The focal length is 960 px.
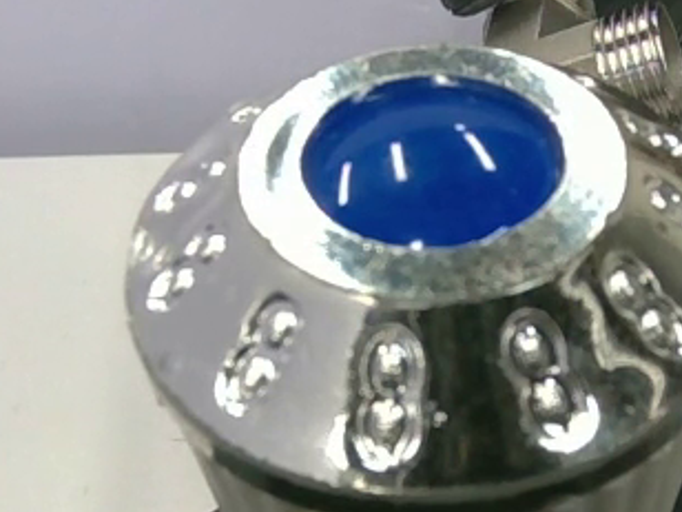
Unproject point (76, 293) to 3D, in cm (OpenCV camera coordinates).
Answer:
(-19.3, 3.0, 75.4)

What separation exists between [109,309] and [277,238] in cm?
69.9

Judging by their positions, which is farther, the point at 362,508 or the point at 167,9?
the point at 167,9

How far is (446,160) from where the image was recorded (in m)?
0.069

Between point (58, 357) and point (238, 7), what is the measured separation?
12.79 inches

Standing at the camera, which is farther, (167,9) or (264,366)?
(167,9)

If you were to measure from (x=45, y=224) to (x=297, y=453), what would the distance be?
78.3 cm

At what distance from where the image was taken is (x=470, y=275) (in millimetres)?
60

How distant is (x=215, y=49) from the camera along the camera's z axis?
0.863 metres

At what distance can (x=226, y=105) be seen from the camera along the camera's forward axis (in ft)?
2.954

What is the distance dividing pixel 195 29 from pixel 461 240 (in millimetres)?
815

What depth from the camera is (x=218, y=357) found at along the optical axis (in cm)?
6.4

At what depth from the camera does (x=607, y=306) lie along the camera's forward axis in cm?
6.0

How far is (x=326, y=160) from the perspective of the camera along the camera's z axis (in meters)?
0.071

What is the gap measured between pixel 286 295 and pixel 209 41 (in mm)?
820

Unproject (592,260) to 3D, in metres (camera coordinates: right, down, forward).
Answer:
(0.016, 0.000, 0.061)

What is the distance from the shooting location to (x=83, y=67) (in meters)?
0.869

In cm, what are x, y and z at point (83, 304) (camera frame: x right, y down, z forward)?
(-18.6, 3.7, 74.6)

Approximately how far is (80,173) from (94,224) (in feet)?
0.215

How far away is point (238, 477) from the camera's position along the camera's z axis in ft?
0.199
